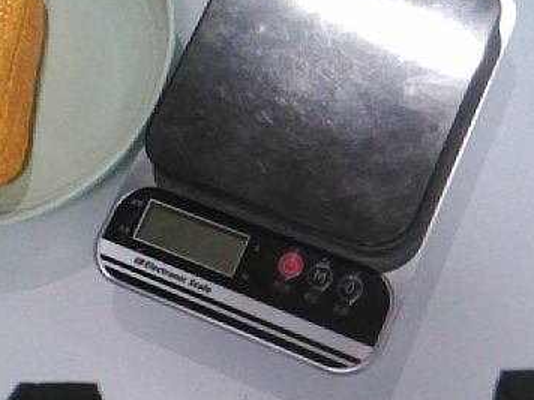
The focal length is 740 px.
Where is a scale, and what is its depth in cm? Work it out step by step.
Pixel: (273, 213)
Edges: (172, 78), (445, 191)
Size in the image = √((445 - 172)² + (191 - 78)²) = 295 px
Actual size ≈ 14.2 cm
Depth = focal length · actual size / size in the image = 740 · 14.2 / 295 = 35.6 cm
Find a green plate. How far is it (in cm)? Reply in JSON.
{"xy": [110, 38], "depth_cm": 41.3}
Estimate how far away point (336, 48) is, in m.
0.351
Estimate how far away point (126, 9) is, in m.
0.415
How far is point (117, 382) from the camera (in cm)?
36.3
